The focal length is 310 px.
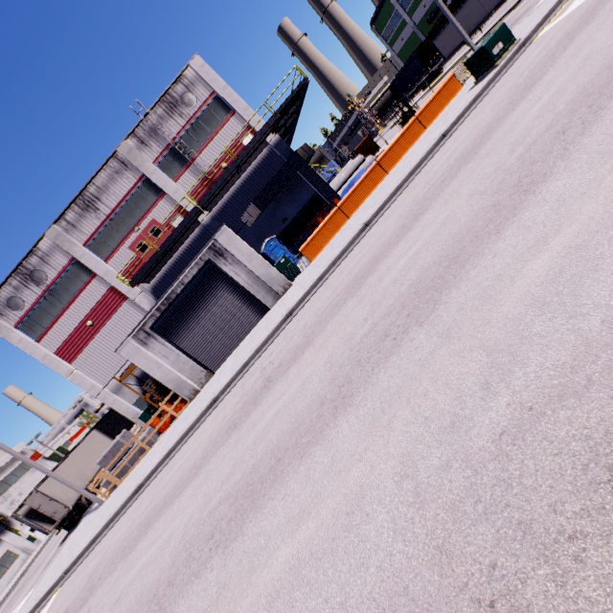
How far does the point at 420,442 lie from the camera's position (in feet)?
11.4

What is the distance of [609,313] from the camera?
110 inches

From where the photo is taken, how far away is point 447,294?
16.6 ft

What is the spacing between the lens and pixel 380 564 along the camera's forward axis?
2.90 metres

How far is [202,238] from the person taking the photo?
78.7 feet

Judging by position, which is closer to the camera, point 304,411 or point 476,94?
point 304,411

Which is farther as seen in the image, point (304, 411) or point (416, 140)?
point (416, 140)

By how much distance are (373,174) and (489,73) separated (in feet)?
21.2

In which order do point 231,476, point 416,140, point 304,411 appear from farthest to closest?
point 416,140
point 231,476
point 304,411

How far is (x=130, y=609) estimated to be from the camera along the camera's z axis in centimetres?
639

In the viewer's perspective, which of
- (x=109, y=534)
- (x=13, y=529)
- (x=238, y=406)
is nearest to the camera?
(x=238, y=406)

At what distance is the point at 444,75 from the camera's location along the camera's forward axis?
36.1 meters

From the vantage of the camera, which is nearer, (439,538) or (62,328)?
(439,538)

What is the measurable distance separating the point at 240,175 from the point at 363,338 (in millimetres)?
21136

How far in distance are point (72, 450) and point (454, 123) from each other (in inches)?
1348

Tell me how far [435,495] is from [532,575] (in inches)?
36.5

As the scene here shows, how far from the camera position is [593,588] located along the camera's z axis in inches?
71.2

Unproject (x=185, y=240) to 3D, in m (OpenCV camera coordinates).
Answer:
(-9.35, -5.06, 23.64)

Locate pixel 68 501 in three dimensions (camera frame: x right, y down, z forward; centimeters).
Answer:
(-1696, 1389, 2184)

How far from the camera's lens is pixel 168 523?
318 inches

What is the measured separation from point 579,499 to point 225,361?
56.0ft

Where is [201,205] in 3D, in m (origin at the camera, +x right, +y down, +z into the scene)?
(-7.08, -6.82, 20.69)

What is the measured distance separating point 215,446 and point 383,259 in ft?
24.7
